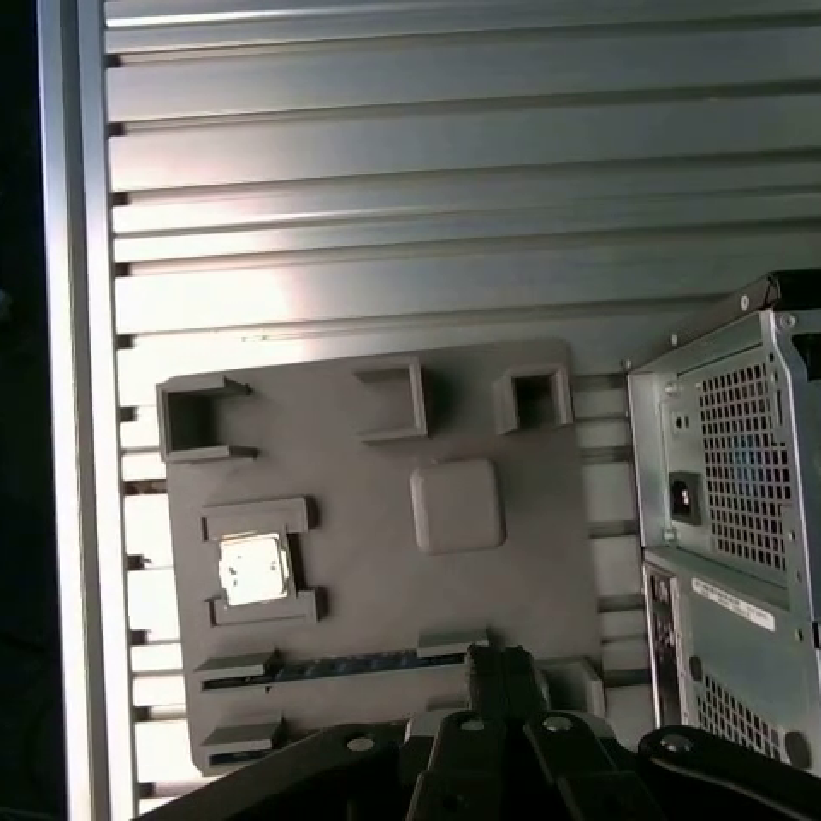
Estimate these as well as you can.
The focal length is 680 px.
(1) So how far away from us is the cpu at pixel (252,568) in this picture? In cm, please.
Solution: 34.1 cm.
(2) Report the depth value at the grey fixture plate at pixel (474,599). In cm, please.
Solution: 35.4 cm.
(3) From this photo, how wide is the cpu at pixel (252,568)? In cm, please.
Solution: 3.5 cm.
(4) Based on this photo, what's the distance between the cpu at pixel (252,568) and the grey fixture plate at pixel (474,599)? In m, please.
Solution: 0.115 m.
